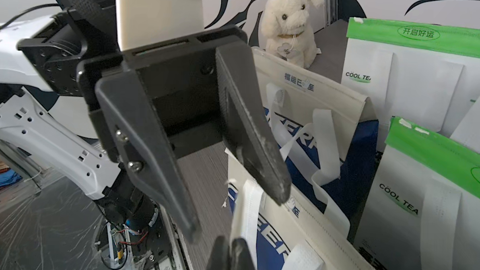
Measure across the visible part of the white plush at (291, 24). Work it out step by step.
Actual size ≈ 13.2 cm
Edges: (260, 20), (311, 28)
Size in the image = √((311 − 260)² + (28 − 20)²) = 52 px
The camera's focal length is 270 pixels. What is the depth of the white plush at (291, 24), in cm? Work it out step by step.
Distance = focal length × actual size / size in the image = 270 × 13.2 / 52 = 68.5 cm
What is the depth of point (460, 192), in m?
0.235
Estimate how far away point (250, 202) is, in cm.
30.8
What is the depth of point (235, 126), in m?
0.148
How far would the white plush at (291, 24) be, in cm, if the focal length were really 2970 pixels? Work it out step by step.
Distance = focal length × actual size / size in the image = 2970 × 13.2 / 52 = 753.9 cm
